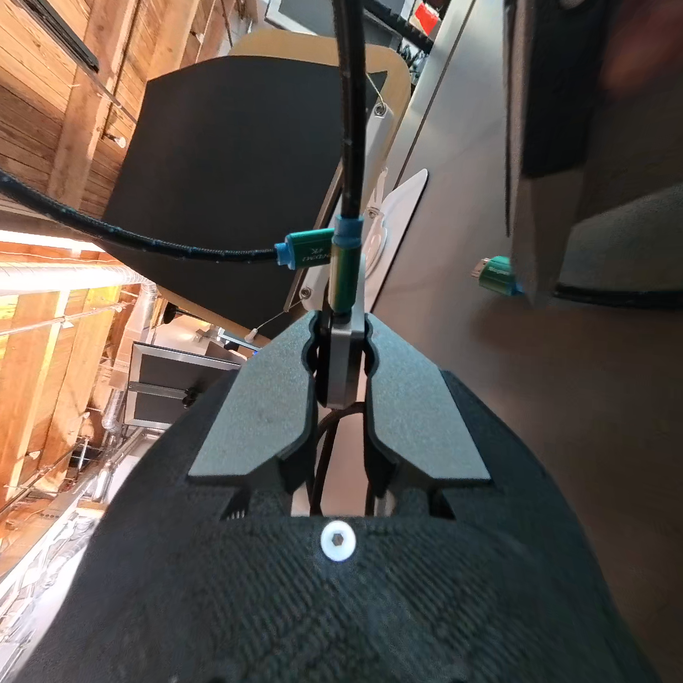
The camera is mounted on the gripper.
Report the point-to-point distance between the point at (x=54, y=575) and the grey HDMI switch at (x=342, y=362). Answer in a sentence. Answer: I get 7.679 meters.
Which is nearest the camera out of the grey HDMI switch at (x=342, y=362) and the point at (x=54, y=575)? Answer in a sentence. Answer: The grey HDMI switch at (x=342, y=362) is nearer.
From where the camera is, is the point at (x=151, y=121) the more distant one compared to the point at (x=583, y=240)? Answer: yes
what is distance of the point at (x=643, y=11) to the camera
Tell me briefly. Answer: Close to 0.065 meters.
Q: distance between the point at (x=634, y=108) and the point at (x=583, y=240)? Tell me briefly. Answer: 0.076 meters
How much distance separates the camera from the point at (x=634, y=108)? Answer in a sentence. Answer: The depth is 0.075 meters.
